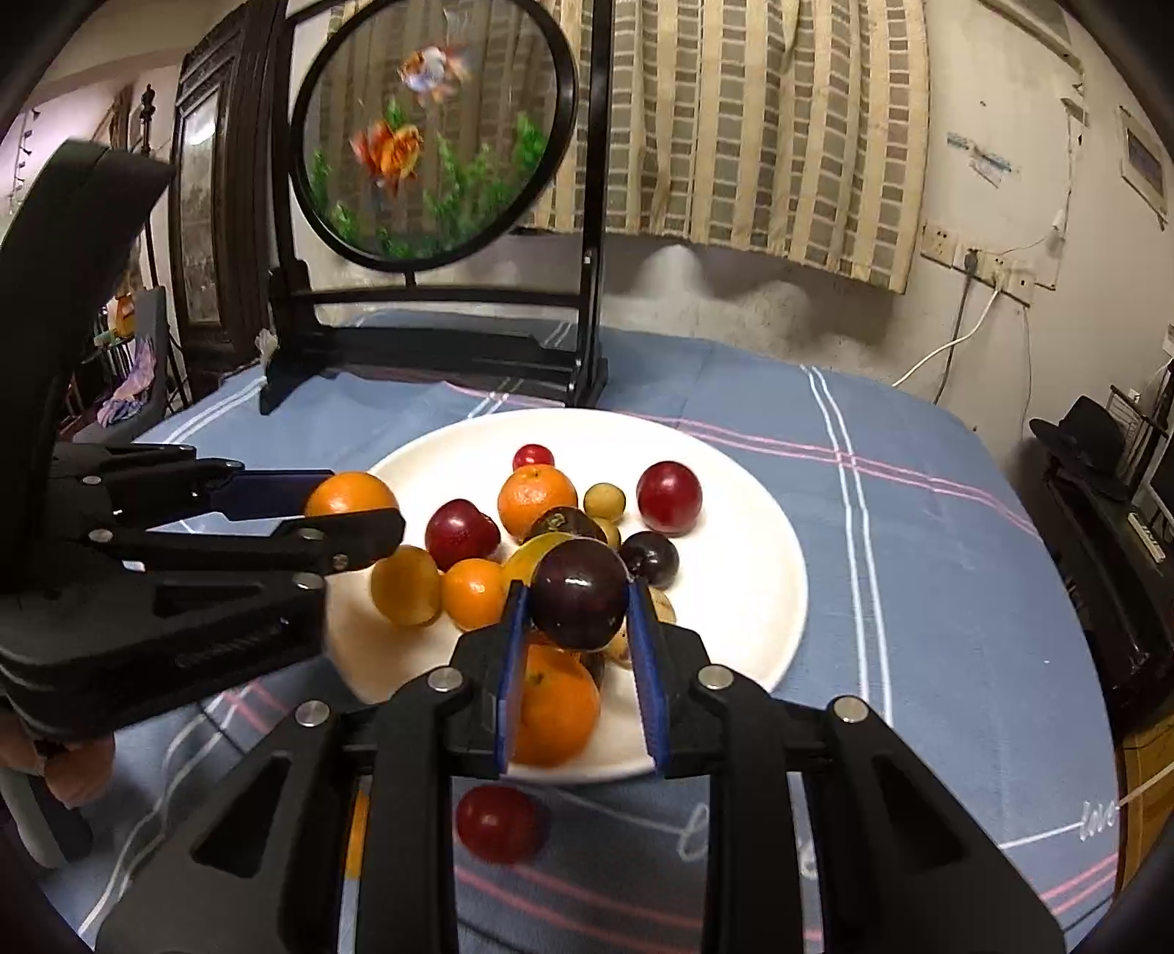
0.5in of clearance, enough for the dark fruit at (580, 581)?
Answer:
No
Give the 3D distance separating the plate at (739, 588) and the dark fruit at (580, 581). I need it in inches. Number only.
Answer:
5.7
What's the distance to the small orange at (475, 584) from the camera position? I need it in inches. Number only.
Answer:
7.5
